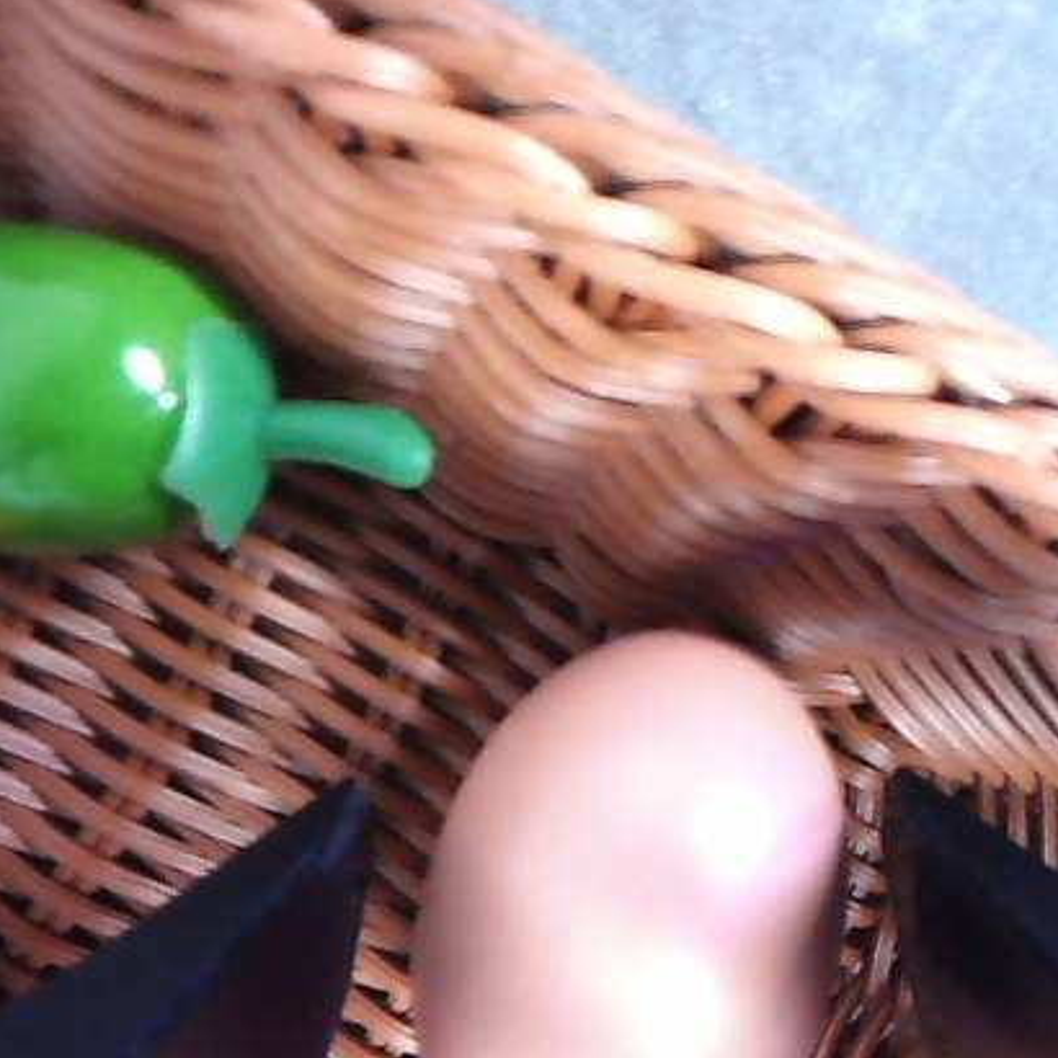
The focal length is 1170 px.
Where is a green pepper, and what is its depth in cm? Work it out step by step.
Position in the image: (21, 398)
Edges: (102, 547), (113, 240)
Apparent size = sqrt((113 - 102)^2 + (547 - 240)^2) = 307 px
True size ≈ 2.8 cm
Distance = focal length * true size / apparent size = 1170 * 2.8 / 307 = 10.7 cm
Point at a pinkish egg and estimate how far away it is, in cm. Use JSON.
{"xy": [636, 925], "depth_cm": 11.1}
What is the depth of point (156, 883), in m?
0.142
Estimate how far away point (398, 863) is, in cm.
14.6
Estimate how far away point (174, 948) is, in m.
0.088
